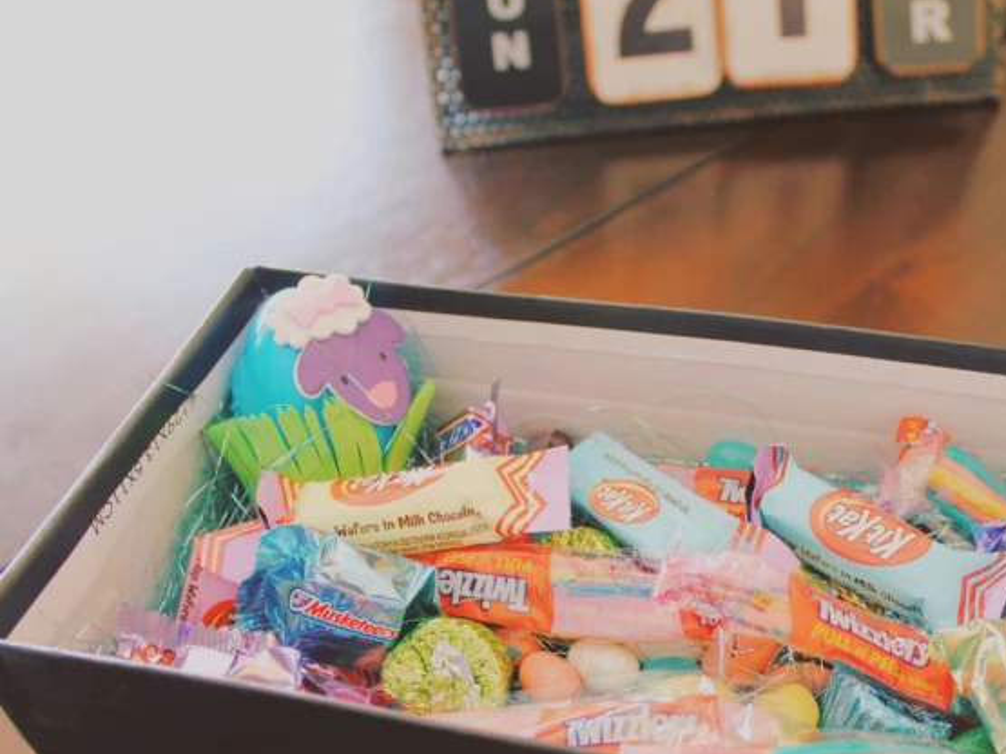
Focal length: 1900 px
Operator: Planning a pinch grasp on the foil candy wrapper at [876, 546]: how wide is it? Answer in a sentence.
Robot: The foil candy wrapper at [876, 546] has a width of 2.3 cm.
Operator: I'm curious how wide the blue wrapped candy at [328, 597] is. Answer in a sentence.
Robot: Edge to edge, the blue wrapped candy at [328, 597] spans 3.4 cm.
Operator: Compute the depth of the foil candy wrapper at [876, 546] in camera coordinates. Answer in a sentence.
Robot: The photo places the foil candy wrapper at [876, 546] at a depth of 53.9 cm.
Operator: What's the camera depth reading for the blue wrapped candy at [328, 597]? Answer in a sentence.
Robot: Seen from the camera, the blue wrapped candy at [328, 597] lies at a depth of 51.8 cm.
